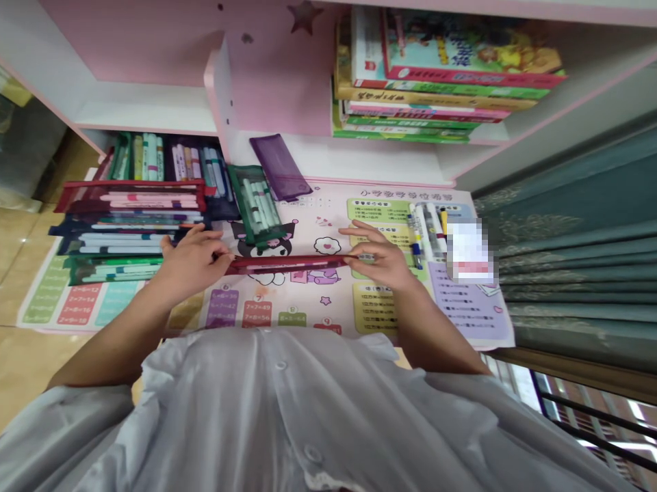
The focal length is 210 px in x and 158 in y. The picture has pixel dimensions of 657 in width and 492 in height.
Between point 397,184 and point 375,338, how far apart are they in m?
0.418

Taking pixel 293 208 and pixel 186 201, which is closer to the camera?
pixel 186 201

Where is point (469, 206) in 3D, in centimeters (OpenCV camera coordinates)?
(28.6, -11.4, 56.0)

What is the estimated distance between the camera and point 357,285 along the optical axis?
1.355 feet

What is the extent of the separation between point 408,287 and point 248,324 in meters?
0.255

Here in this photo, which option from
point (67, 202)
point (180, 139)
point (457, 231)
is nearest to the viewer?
point (67, 202)

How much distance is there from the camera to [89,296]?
0.834ft

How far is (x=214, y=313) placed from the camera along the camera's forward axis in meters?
0.313

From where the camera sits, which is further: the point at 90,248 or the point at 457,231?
the point at 457,231

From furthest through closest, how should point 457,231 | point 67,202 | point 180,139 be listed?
1. point 457,231
2. point 180,139
3. point 67,202

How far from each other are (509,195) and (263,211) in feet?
3.193

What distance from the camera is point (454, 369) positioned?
0.349 meters

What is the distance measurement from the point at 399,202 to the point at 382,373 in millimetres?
410

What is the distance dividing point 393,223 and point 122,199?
49.1 centimetres

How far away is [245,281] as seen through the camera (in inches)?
13.64

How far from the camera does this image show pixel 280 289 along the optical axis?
36.4 cm

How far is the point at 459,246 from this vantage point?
1.631 feet

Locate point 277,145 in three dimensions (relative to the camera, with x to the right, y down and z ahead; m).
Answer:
(-0.115, -0.302, 0.467)

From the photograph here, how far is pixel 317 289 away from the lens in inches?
15.14

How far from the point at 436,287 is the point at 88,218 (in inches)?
25.97

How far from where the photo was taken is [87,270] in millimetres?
257

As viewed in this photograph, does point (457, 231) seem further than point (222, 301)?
Yes

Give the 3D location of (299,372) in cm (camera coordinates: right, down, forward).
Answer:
(-2.8, 15.8, 20.0)
